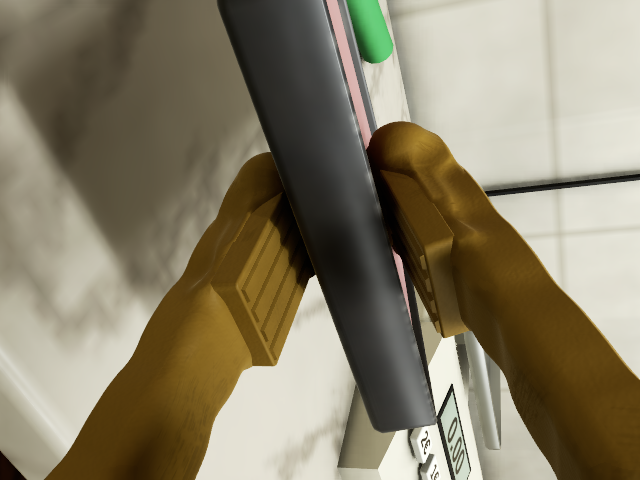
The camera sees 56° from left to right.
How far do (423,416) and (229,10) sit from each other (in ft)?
0.329

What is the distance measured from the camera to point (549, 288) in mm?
83

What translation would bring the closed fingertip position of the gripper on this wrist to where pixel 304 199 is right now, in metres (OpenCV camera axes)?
(-0.008, 0.003, -0.029)

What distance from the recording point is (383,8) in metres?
0.590

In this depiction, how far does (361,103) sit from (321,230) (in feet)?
0.192

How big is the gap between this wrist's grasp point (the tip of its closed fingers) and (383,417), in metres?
0.054

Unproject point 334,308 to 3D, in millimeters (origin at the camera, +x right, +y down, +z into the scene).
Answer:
(3, 14, 122)

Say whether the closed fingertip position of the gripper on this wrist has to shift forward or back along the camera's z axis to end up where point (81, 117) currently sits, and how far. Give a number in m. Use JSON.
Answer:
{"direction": "forward", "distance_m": 0.039}

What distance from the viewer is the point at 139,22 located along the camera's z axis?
205mm

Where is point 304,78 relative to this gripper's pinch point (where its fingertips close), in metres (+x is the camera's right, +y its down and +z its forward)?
(-0.008, -0.015, -0.042)

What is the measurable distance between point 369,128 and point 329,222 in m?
0.068

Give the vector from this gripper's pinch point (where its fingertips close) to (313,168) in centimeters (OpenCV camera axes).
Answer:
(-0.7, -0.2, -3.3)

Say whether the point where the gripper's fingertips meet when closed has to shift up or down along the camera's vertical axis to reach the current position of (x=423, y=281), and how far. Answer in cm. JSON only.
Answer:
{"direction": "down", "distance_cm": 1.8}

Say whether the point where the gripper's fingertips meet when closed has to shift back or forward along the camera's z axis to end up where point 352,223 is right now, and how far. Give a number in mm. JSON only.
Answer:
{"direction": "back", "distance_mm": 26}

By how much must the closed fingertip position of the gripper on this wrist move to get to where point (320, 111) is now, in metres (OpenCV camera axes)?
(-0.006, -0.010, -0.039)

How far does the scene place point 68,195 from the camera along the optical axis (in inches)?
6.55

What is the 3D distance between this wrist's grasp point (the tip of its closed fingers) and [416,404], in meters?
0.052

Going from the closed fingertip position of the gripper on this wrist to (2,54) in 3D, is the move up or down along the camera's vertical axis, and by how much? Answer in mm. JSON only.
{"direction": "up", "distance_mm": 36}

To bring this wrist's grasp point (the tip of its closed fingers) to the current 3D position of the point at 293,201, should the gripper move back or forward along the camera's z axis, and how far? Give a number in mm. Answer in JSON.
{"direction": "back", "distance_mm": 28}

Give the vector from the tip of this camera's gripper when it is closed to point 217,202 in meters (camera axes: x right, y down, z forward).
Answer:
(-0.048, -0.005, 0.110)
